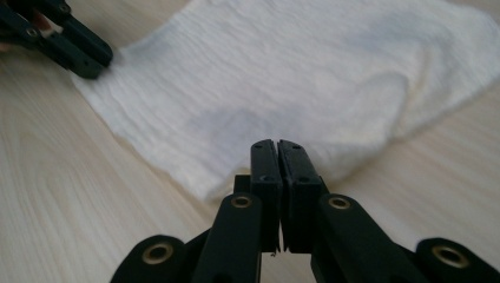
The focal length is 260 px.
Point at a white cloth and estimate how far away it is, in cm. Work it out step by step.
Location: (307, 76)
Edges: (86, 100), (468, 100)
Size in pixels = 468 - 86 = 382 px
True size ≈ 29.5 cm
Depth = focal length × true size / size in pixels = 260 × 29.5 / 382 = 20.1 cm
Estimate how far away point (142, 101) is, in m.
0.207
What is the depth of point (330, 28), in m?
0.234
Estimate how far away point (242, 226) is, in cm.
6.0
